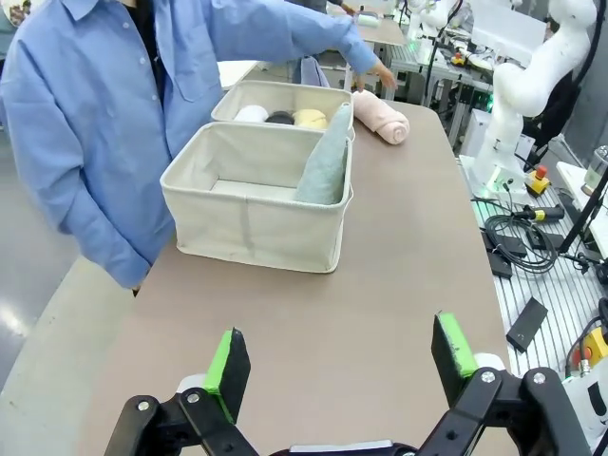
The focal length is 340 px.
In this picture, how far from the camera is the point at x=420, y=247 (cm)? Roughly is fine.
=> 61 cm
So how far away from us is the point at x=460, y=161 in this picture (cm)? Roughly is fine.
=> 110 cm
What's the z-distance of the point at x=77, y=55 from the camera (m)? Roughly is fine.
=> 0.43 m
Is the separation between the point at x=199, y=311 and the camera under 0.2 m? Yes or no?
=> no
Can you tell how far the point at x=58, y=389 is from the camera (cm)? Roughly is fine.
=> 111 cm
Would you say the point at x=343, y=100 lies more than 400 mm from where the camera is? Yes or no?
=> yes
